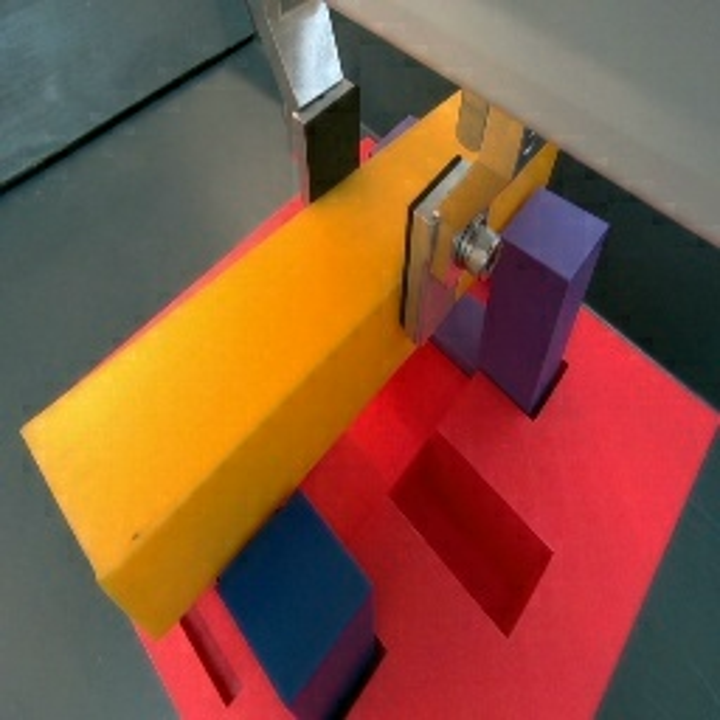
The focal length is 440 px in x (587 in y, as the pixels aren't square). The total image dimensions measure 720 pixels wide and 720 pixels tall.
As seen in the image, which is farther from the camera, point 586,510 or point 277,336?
point 586,510

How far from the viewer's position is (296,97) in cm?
12.3

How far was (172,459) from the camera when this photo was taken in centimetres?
9.4

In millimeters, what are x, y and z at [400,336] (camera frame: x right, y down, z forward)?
(15, -6, 139)

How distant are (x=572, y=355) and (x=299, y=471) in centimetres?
15.7

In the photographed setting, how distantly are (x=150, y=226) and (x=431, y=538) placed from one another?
0.26 metres

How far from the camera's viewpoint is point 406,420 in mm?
215

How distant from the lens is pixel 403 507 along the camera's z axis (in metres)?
0.23

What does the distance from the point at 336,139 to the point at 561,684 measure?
162 millimetres

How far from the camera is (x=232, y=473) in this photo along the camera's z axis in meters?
0.10

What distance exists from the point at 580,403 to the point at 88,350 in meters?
0.29

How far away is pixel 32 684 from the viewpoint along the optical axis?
20.3 centimetres

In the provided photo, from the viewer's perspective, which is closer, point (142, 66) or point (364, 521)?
point (364, 521)

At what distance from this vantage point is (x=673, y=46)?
4.7 cm

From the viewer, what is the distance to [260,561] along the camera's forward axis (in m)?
0.12

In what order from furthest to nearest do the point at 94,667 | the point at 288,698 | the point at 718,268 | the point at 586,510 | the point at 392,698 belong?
the point at 718,268 → the point at 94,667 → the point at 586,510 → the point at 392,698 → the point at 288,698

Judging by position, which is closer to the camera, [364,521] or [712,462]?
[364,521]

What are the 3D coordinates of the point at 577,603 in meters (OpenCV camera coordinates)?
(0.088, 0.071, 0.169)

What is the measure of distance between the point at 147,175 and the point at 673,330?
38.6 cm

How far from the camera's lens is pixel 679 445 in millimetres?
198

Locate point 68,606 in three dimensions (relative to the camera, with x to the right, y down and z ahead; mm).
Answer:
(-141, 92, 217)

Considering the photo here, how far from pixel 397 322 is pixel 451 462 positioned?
0.09 m

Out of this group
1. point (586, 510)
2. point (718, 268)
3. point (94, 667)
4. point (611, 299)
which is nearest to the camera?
point (586, 510)
